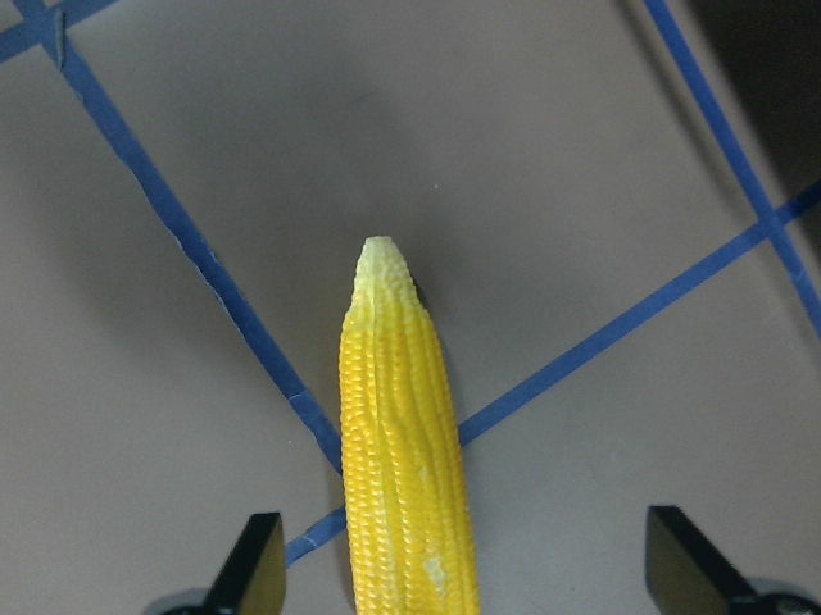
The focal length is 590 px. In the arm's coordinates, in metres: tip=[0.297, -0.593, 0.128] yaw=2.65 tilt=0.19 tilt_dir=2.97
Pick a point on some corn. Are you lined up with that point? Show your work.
Corn: at (406, 493)
Spot straight below the gripper: (416, 451)
Error right in the image ≈ -0.005 m
Error up in the image ≈ -0.015 m
Image right, in the arm's axes = (cos(yaw), sin(yaw)) = (cos(2.65), sin(2.65)) = (-0.882, 0.472)
Image up, in the arm's axes = (-sin(yaw), cos(yaw)) = (-0.472, -0.882)
Move = error right × image right + error up × image up = -0.005 × (-0.882, 0.472) + (-0.015) × (-0.472, -0.882) = (0.011, 0.011) m
Target = tip + move = (0.297, -0.593) + (0.011, 0.011) = (0.308, -0.582) m
Length of the move = √(0.011² + 0.011²) = 0.016 m
Lined up (within 0.02 m)? 0.016 < 0.02, so yes
